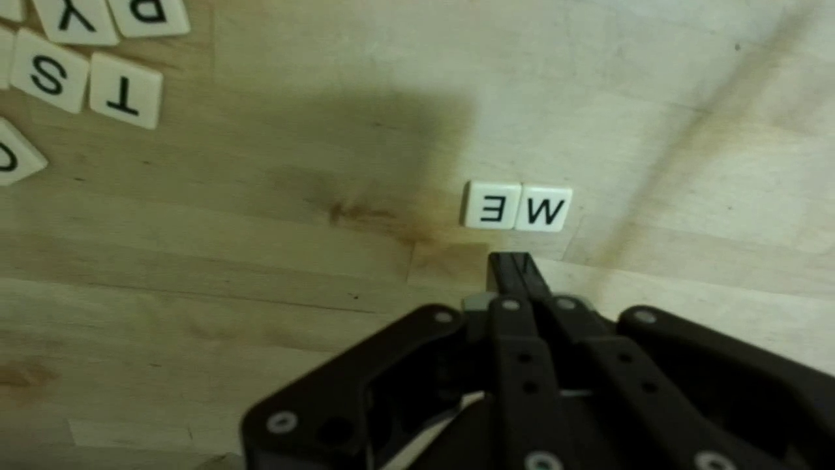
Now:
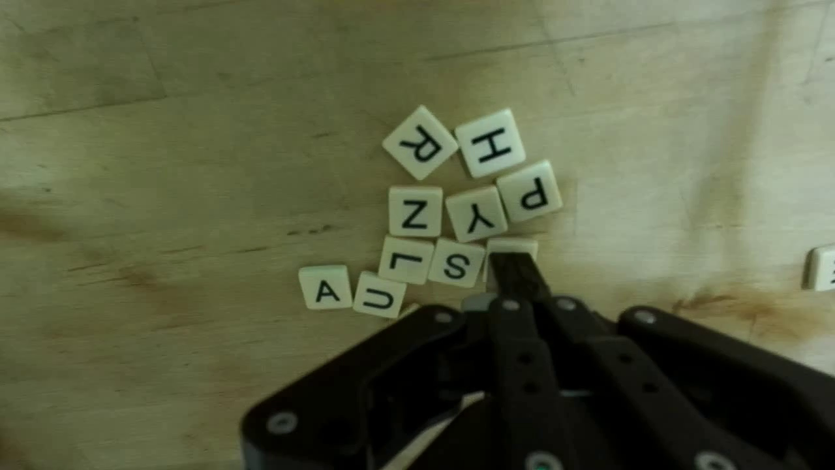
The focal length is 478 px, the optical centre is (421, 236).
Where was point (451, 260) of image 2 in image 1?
[40, 63]
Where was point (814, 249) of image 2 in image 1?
[470, 181]
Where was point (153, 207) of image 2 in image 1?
out of view
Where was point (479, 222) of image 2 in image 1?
[73, 17]
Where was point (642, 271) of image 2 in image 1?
[296, 157]
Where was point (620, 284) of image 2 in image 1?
[271, 166]
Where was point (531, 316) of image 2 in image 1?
on the gripper
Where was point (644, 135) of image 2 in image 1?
out of view
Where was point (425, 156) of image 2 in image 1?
out of view
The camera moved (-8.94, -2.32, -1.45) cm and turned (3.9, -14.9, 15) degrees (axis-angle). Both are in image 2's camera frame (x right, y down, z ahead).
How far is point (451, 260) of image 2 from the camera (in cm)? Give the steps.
In image 1: (40, 63)
Lens distortion: small
Without the rotation = (40, 63) rotated by (-3.9, 14.9, -15) degrees = (193, 194)
Parallax in x = 193 - 451 = -258 px
Pixels from centre = 193 - 421 = -228 px
Depth = (focal length * move right - pixels from centre * move ahead) / parallax = (478 * (-8.94) - (-228) * (-1.45)) / (-258) = (-4273.32 - 330.6) / (-258) = -4603.92 / (-258) = 17.8 cm
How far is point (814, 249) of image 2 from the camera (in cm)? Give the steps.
In image 1: (470, 181)
Lens distortion: small
Without the rotation = (470, 181) rotated by (-3.9, 14.9, -15) degrees = (587, 183)
Parallax in x = 587 - 814 = -227 px
Pixels from centre = 587 - 421 = 166 px
Depth = (focal length * move right - pixels from centre * move ahead) / parallax = (478 * (-8.94) - 166 * (-1.45)) / (-227) = (-4273.32 - (-240.7)) / (-227) = -4032.62 / (-227) = 17.8 cm
